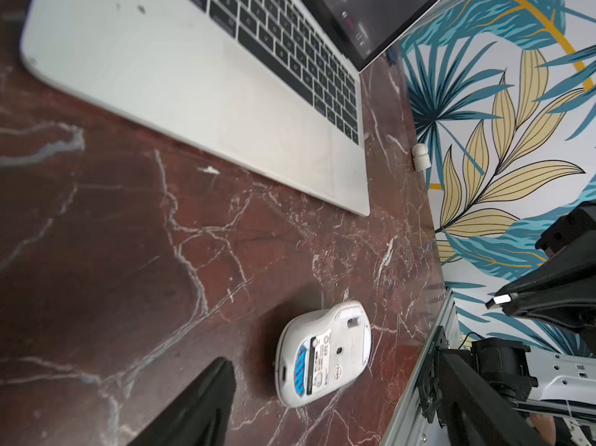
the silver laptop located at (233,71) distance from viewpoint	19.4 centimetres
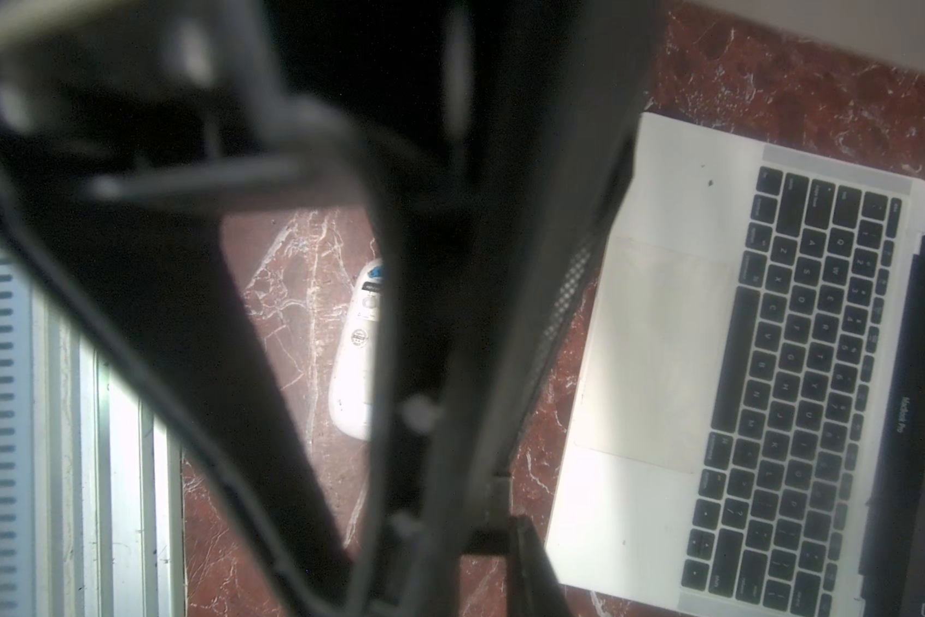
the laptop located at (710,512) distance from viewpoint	24.9 centimetres
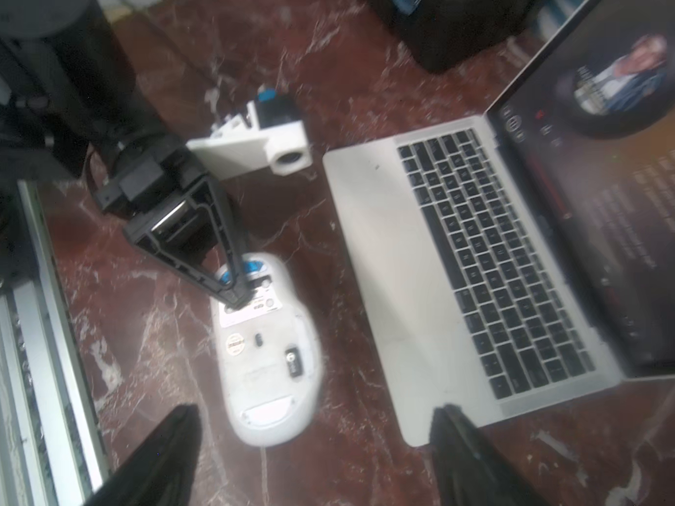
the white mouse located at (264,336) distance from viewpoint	20.4 centimetres
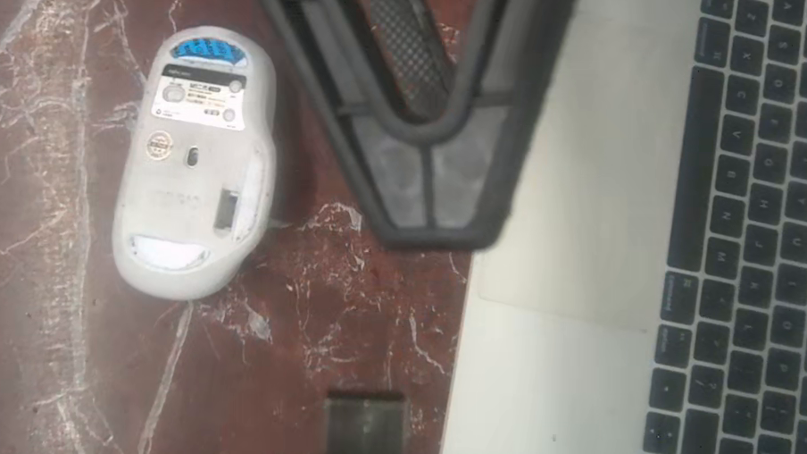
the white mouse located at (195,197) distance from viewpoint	25.0 centimetres
